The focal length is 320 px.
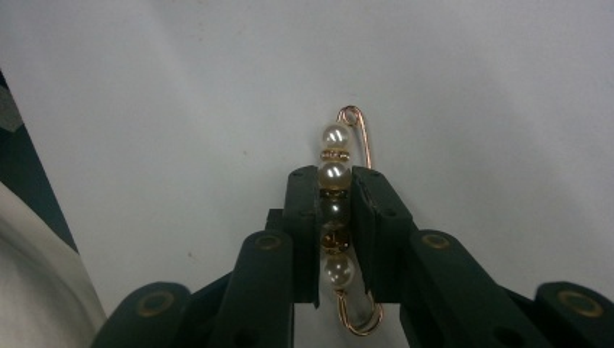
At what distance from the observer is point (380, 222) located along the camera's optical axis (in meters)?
0.071

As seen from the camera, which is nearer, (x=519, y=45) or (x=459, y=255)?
(x=459, y=255)

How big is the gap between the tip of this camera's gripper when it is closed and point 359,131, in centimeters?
2.4

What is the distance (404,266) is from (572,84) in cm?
9.8

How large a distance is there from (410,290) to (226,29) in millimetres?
112

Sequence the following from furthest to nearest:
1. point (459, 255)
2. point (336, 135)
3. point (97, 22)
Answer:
point (97, 22) > point (336, 135) > point (459, 255)

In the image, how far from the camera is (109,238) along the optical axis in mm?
117

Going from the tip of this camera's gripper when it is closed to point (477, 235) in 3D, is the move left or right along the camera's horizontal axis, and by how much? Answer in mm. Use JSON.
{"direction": "right", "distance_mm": 50}

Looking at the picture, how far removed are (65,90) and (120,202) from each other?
5.1cm

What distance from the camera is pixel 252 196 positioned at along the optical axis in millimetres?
115

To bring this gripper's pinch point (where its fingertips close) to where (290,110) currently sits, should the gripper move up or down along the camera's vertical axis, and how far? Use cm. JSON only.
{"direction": "up", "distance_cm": 3.0}

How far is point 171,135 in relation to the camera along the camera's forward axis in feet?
0.392

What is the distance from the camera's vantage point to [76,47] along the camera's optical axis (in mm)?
126

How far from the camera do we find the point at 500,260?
10.6cm

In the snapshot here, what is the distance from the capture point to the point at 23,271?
16.5 cm

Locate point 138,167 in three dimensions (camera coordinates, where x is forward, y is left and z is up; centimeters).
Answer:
(11.9, 6.4, 0.2)

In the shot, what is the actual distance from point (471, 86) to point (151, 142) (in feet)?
0.395

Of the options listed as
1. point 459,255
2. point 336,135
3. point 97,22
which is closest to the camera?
point 459,255

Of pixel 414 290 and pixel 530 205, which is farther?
pixel 530 205

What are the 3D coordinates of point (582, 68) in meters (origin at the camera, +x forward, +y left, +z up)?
(0.111, -0.098, 0.037)

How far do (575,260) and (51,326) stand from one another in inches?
8.76

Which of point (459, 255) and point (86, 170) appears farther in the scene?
point (86, 170)

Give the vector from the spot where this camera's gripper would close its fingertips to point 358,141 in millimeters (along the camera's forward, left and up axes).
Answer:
(1, -10, 18)

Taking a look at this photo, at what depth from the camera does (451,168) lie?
11.1 centimetres

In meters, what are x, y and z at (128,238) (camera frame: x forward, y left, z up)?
(0.117, 0.066, -0.024)

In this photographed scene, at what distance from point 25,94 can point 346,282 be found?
0.472ft

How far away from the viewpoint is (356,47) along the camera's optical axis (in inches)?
4.63
